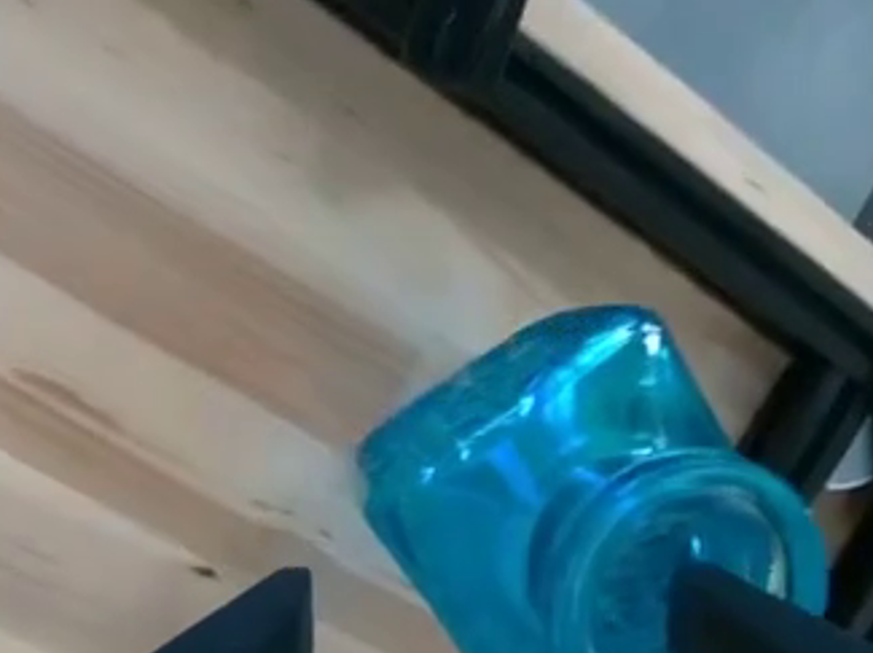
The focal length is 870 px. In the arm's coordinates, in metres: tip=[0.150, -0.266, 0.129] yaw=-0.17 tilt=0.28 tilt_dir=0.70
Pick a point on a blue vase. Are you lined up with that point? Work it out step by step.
Blue vase: pixel (560, 479)
Where the gripper would land: (410, 501)
Error right in the image: about 0.025 m
Error up in the image: about 0.006 m
Image right, in the arm's axes = (cos(yaw), sin(yaw)) = (cos(-0.17), sin(-0.17)) = (0.986, -0.169)
Image up, in the arm's axes = (-sin(yaw), cos(yaw)) = (0.169, 0.986)
Move = error right * image right + error up * image up = 0.025 * (0.986, -0.169) + 0.006 * (0.169, 0.986) = (0.026, 0.002) m
Target = tip + move = (0.150, -0.266) + (0.026, 0.002) = (0.176, -0.264) m
Distance to move = sqrt(0.026^2 + 0.002^2) = 0.026 m
Lined up (within 0.02 m)? 0.026 >= 0.02, so no
